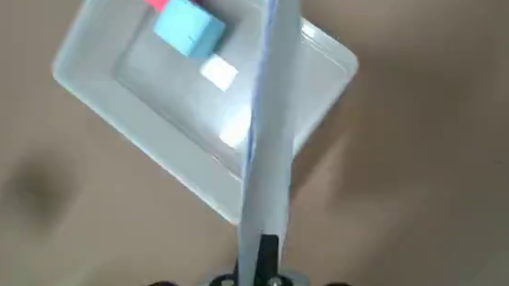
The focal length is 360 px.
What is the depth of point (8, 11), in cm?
59.6
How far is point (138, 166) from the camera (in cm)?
57.1
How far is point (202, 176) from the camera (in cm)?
47.5
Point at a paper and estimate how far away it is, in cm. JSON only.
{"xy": [270, 148], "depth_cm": 15.3}
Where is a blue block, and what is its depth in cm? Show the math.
Pixel: (183, 24)
Edge pixels: (163, 10), (215, 46)
Size in the image = √((215 - 163)² + (46 - 10)²) = 63 px
Real size ≈ 8.1 cm
Distance = focal length × real size / size in the image = 360 × 8.1 / 63 = 46.3 cm
